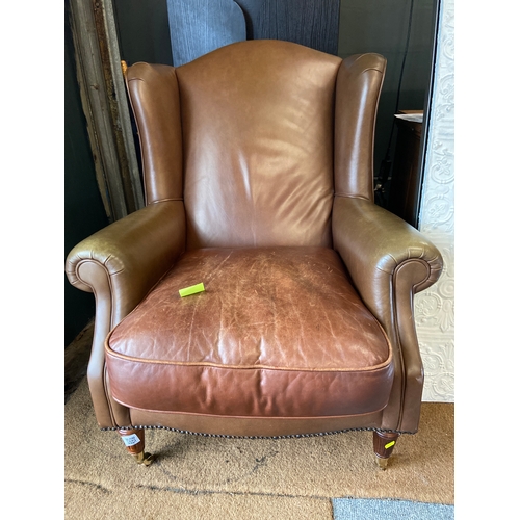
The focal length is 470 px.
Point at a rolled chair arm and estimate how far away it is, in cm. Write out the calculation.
Location: (388, 288)
Endpoints: (369, 201), (415, 430)
Apparent size = sqrt((415 - 369)**2 + (430 - 201)**2) = 234 px
Real size ~ 46.0 cm
Depth = focal length * real size / apparent size = 470 * 46.0 / 234 = 92.4 cm
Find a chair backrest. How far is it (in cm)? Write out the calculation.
Location: (241, 141)
Endpoints: (148, 65), (331, 243)
Apparent size = sqrt((331 - 148)**2 + (243 - 65)**2) = 255 px
Real size ~ 70.4 cm
Depth = focal length * real size / apparent size = 470 * 70.4 / 255 = 129.8 cm
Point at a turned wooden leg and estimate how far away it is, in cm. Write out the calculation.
Location: (384, 446)
Endpoints: (381, 468), (386, 432)
Apparent size = sqrt((386 - 381)**2 + (468 - 432)**2) = 36 px
Real size ~ 7.9 cm
Depth = focal length * real size / apparent size = 470 * 7.9 / 36 = 103.1 cm
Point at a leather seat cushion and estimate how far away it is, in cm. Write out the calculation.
Location: (253, 339)
Endpoints: (105, 343), (386, 337)
Apparent size = sqrt((386 - 105)**2 + (343 - 337)**2) = 281 px
Real size ~ 51.9 cm
Depth = focal length * real size / apparent size = 470 * 51.9 / 281 = 86.8 cm
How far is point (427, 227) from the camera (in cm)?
113.6
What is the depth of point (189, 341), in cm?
87.1
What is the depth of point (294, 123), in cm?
129.3
